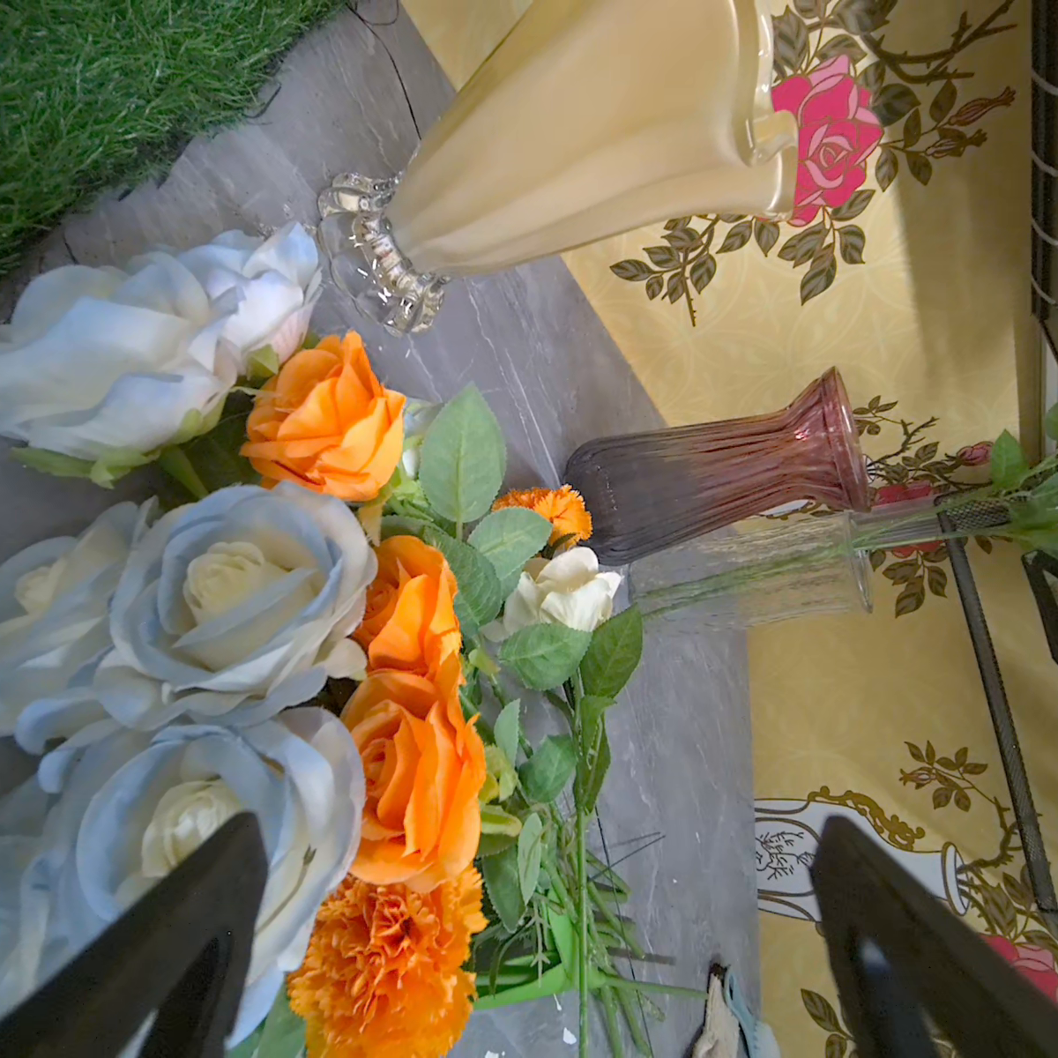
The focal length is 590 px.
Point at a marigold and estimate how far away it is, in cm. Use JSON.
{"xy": [569, 504], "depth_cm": 36.4}
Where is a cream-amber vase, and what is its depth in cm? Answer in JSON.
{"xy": [611, 126], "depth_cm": 24.0}
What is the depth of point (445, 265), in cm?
33.3
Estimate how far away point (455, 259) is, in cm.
32.6
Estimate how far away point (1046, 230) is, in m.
0.478
